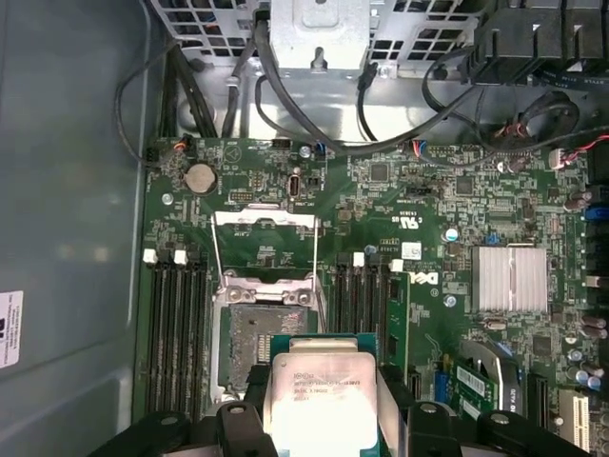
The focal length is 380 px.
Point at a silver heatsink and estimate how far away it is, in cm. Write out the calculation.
Location: (510, 275)
Edges: (473, 279), (546, 279)
Apparent size = 546 - 473 = 73 px
Physical size: about 4.5 cm
Depth = focal length * physical size / apparent size = 380 * 4.5 / 73 = 23.4 cm
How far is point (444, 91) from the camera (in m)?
0.276
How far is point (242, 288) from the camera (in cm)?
25.0
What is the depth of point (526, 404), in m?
0.244
